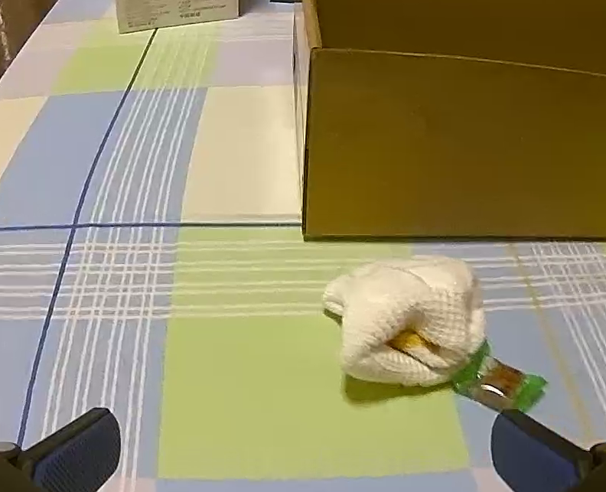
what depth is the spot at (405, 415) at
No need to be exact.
approx. 270mm
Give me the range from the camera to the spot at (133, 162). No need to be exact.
approx. 405mm
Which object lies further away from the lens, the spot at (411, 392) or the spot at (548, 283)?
the spot at (548, 283)
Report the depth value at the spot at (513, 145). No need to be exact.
approx. 305mm
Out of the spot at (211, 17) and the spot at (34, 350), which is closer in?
the spot at (34, 350)
